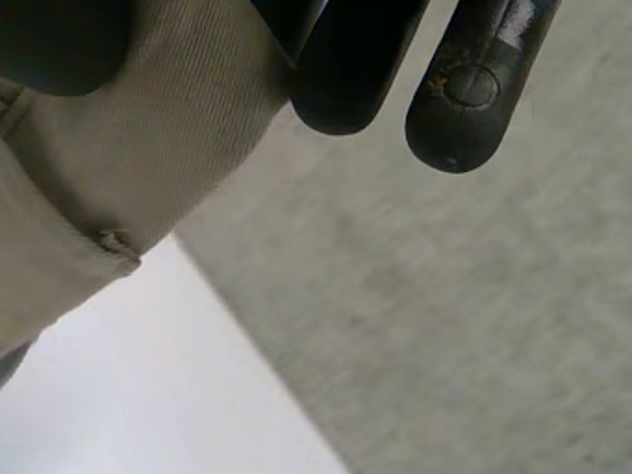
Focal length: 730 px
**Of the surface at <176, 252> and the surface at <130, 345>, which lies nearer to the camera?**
The surface at <130, 345>

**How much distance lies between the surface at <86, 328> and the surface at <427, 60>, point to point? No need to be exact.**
40cm

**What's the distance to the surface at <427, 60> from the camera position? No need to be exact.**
70cm

